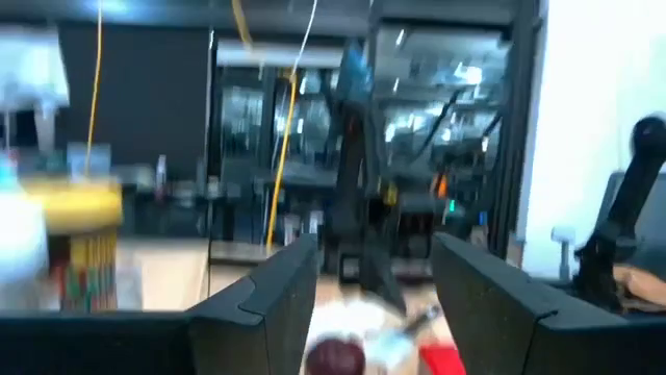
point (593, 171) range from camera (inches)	116
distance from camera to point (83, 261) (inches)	6
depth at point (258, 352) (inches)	2
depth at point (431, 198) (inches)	17
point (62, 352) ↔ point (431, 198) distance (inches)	16
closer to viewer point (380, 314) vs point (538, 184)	point (380, 314)
